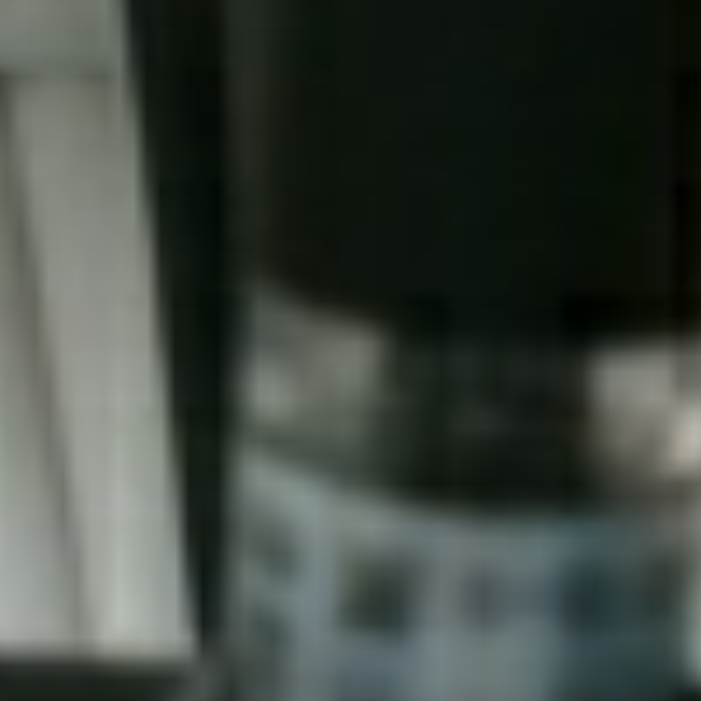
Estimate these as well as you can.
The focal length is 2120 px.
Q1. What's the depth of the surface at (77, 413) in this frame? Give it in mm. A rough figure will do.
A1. 147 mm

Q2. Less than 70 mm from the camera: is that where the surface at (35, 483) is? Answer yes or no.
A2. no

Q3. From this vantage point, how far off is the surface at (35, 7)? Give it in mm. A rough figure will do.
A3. 134 mm

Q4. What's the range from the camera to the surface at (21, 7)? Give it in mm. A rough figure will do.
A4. 134 mm

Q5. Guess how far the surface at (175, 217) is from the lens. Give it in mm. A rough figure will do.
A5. 131 mm

